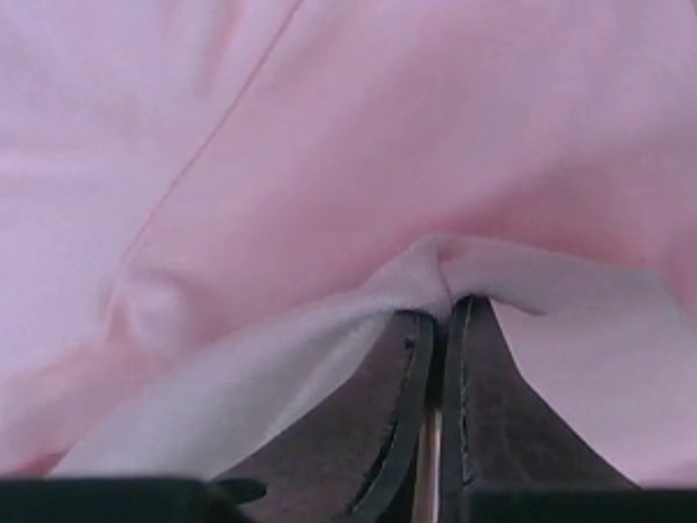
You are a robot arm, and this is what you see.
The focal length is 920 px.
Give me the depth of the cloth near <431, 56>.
0.227m

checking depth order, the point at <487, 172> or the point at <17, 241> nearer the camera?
The point at <487, 172>

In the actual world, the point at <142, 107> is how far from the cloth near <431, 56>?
0.081m

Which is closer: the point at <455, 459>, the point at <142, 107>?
The point at <455, 459>

